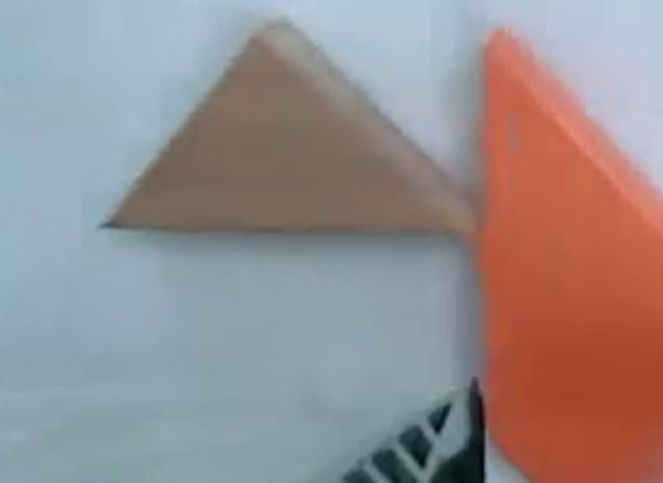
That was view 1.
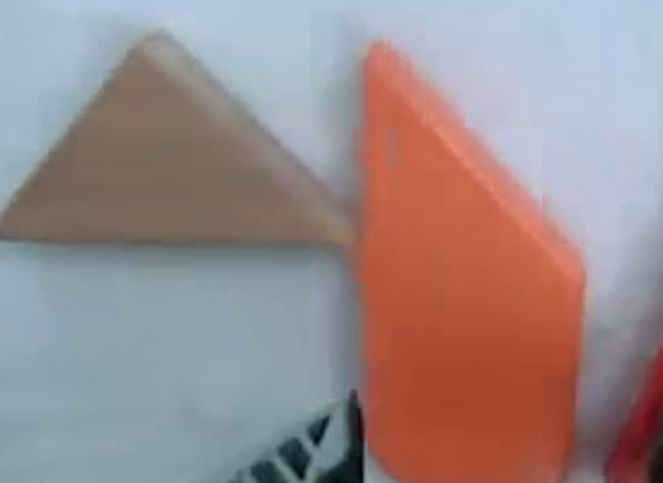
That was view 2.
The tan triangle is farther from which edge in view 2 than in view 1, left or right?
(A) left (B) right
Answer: B
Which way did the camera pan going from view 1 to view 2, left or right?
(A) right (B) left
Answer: A
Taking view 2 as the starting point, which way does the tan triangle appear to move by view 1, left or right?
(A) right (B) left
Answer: A
